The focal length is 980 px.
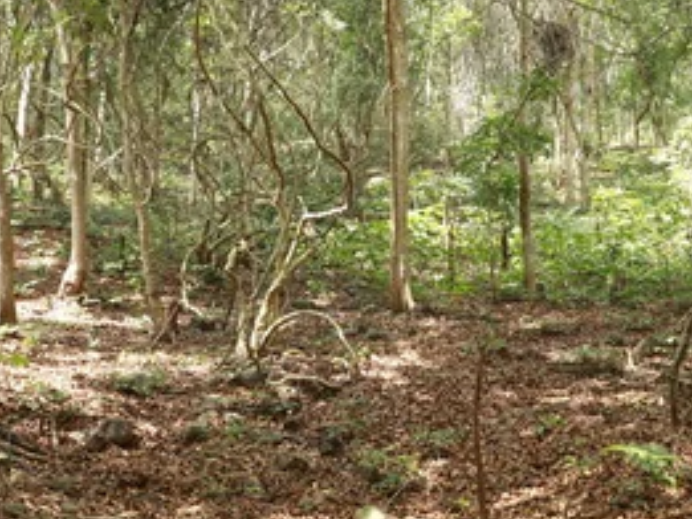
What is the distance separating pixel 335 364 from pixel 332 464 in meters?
3.03

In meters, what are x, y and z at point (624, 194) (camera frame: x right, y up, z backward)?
(5.12, 1.19, -17.55)

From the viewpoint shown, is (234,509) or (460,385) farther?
(460,385)

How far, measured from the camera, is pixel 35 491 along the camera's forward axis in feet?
17.4

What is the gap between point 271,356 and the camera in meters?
9.42

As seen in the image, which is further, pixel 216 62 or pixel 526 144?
pixel 216 62

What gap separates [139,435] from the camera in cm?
670

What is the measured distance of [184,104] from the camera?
1819 cm

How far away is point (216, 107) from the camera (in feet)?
51.4

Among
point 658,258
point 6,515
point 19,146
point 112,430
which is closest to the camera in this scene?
point 6,515

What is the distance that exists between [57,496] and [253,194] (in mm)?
6331

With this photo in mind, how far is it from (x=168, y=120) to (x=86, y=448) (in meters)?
10.8

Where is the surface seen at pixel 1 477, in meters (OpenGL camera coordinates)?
(-1.82, -1.15, -5.44)

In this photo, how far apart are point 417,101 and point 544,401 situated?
55.5 feet

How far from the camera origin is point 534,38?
1479 cm

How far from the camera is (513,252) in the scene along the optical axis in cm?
1452

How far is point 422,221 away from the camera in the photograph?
14.4 metres

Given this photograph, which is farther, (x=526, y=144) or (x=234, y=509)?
(x=526, y=144)

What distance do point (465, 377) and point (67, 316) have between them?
513cm

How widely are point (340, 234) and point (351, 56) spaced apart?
440 centimetres

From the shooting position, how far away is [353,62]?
17.7 m

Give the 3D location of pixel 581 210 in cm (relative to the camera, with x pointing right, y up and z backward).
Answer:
(455, 94, -1850)

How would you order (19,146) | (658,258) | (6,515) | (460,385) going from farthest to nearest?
1. (658,258)
2. (19,146)
3. (460,385)
4. (6,515)
